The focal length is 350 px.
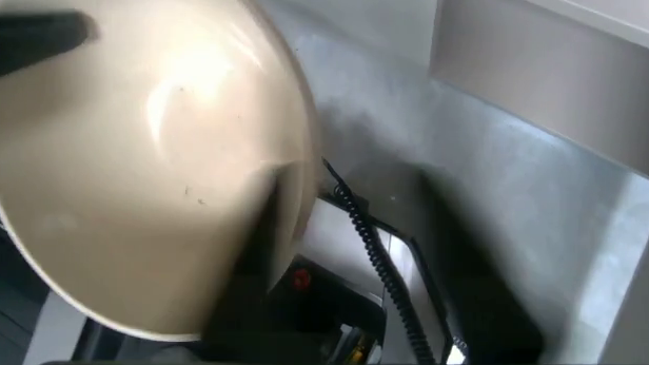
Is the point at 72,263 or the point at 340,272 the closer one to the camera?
the point at 72,263

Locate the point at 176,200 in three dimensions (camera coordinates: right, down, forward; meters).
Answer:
(-0.069, 0.009, 0.160)

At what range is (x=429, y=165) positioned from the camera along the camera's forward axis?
2.253 ft

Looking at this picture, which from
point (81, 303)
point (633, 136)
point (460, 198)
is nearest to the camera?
point (81, 303)

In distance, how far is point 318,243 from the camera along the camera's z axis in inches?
20.11

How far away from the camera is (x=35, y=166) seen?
14.4cm

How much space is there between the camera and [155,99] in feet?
0.506

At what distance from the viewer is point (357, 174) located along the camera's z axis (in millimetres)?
735

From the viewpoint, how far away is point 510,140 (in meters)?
0.622

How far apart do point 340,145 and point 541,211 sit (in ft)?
1.318

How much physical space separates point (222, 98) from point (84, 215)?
0.079 metres

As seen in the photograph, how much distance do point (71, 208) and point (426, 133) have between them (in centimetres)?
63.2

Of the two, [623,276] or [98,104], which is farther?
[623,276]

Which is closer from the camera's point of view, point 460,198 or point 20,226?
point 20,226

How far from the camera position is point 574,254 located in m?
0.606

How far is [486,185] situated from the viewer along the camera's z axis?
65.2 centimetres

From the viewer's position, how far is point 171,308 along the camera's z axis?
0.137 metres

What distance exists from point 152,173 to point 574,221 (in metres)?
0.690

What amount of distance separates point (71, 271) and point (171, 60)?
0.096 metres

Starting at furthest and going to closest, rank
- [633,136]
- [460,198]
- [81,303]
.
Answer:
[460,198], [633,136], [81,303]

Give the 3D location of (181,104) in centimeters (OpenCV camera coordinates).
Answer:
(-6.3, -3.4, 15.2)

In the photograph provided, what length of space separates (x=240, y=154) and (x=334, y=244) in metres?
0.371

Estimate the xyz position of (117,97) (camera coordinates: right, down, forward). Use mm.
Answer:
(-92, -38, 153)
